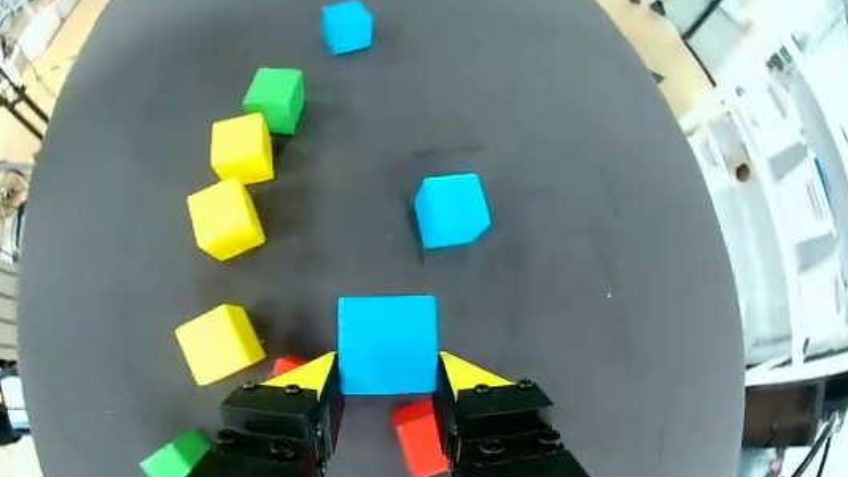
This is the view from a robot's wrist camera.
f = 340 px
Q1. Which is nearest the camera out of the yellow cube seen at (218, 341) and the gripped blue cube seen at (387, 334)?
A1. The gripped blue cube

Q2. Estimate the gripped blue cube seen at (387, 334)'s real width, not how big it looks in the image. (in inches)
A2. Approximately 1.1 inches

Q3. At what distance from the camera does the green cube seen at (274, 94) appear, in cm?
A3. Approximately 17.5 centimetres

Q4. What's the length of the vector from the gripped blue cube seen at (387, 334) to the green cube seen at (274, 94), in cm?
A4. Approximately 15.4 centimetres

